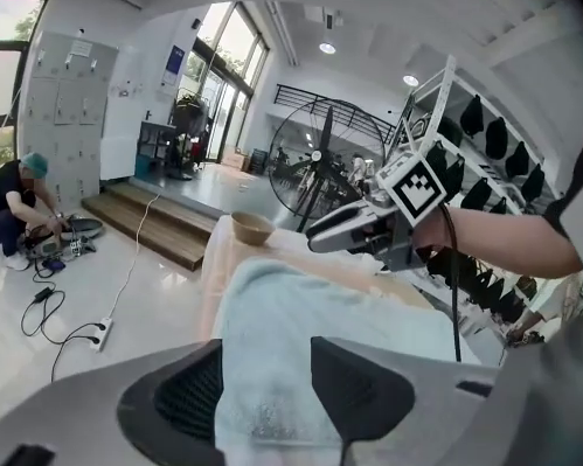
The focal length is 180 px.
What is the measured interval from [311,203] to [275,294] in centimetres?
103.0

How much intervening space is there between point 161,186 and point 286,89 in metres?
6.653

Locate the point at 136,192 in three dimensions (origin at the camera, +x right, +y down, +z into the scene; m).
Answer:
(-1.858, -0.554, 1.660)

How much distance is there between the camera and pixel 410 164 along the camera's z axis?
0.188m

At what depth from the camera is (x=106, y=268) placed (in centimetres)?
86.0

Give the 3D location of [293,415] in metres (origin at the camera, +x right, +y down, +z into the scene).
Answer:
(0.009, 0.183, 0.125)

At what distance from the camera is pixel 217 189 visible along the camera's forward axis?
253.1 cm

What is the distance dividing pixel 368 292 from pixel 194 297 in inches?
43.24

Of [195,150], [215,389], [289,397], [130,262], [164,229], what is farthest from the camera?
[195,150]

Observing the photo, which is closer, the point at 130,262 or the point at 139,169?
the point at 130,262

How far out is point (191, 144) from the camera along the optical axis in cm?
313.5

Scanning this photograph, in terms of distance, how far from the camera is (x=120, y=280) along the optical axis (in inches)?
33.33

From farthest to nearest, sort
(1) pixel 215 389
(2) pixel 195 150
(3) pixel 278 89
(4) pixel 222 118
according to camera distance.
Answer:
(3) pixel 278 89 → (4) pixel 222 118 → (2) pixel 195 150 → (1) pixel 215 389

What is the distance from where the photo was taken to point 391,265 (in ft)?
0.831

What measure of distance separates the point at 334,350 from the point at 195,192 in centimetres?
246.8

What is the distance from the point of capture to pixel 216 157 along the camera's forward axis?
501.6cm

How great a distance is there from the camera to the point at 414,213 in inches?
7.82

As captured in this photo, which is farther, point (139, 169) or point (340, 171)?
point (139, 169)

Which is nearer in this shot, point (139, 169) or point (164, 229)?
point (164, 229)

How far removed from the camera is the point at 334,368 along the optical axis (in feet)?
0.222

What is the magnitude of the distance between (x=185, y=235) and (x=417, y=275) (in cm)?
191.2

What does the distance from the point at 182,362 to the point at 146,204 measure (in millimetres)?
2100

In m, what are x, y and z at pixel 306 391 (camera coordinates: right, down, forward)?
(0.023, 0.178, 0.154)
